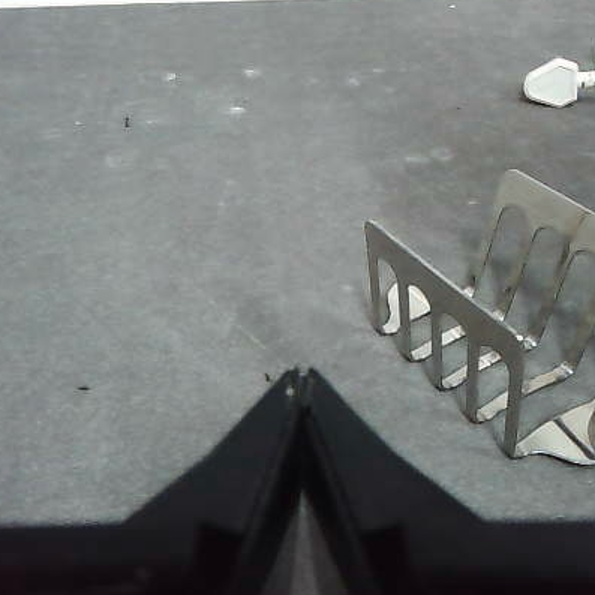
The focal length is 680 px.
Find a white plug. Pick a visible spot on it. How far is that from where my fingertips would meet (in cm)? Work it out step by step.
Where the fingertips would meet: pixel (300, 391), depth: about 13.3 cm
White plug: pixel (550, 84), depth: about 49.3 cm
Ahead = object depth - fingertip depth = 49.3 - 13.3 = 36.0 cm
Right of the fingertips: about 18.0 cm
Down from the fingertips: about -14.9 cm
Straight-line distance = sqrt(ahead^2 + right^2 + down^2) = sqrt(36.0^2 + 18.0^2 + (-14.9)^2) = 42.9 cm
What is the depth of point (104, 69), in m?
0.539
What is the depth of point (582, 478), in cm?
23.9
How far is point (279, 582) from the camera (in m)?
0.102
